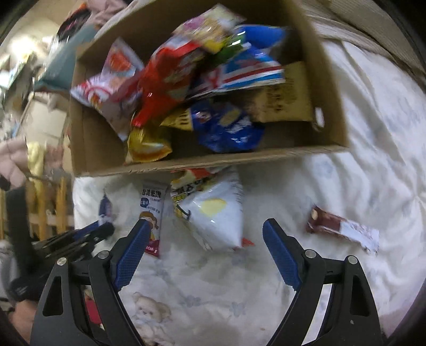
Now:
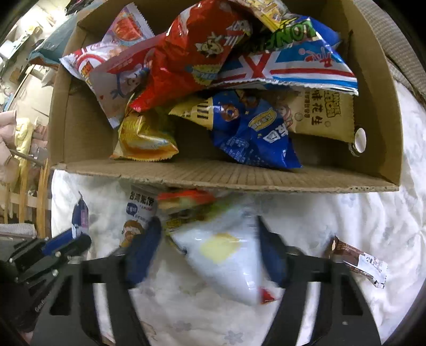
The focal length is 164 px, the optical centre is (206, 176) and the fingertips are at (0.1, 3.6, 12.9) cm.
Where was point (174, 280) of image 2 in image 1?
[182, 257]
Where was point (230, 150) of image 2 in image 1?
[209, 144]
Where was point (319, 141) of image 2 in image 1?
[291, 126]
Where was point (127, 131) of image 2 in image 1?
[134, 142]
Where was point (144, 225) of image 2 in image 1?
[155, 214]
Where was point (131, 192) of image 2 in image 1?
[143, 189]
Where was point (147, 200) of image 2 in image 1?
[155, 193]
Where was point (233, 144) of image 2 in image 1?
[210, 140]
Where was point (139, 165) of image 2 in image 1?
[145, 164]
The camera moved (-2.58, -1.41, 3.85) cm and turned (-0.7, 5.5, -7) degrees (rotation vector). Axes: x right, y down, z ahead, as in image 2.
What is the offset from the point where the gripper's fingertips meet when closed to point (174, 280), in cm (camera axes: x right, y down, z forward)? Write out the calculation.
Same point in image 1: (182, 257)
Lens distortion: too large to triangulate
Depth ≈ 14.3 cm
Right of the camera ≈ -3.3 cm
Down from the camera ≈ 10.7 cm
From the fingertips = (right, down, depth) - fingertips = (-3.3, 10.7, 14.3) - (0.1, 3.6, 12.9) = (-3.4, 7.1, 1.4) cm
Between the fingers? no
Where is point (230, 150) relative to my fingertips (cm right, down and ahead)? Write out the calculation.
Same point in image 1: (209, 144)
Lens distortion: small
Corrected for the turn = (209, 144) rotated by (0.7, -5.5, 7) degrees = (197, 142)
Disparity in x = 197 - 230 = -33 px
Pixels from centre = 197 - 206 = -9 px
Depth = (focal length · move right - pixels from centre · move ahead) / disparity = (164 · (-2.58) - (-9) · 3.85) / (-33) = (-423.12 - (-34.65)) / (-33) = -388.47 / (-33) = 11.8 cm
Right of the camera = (x - centre x) · depth / focal length = (230 - 206) · 11.8 / 164 = 1.7 cm
Down from the camera = (y - centre y) · depth / focal length = (150 - 176) · 11.8 / 164 = -1.9 cm
From the fingertips = (right, down, depth) - fingertips = (1.7, -1.9, 11.8) - (0.1, 3.6, 12.9) = (1.6, -5.5, -1.1) cm
Between the fingers? no
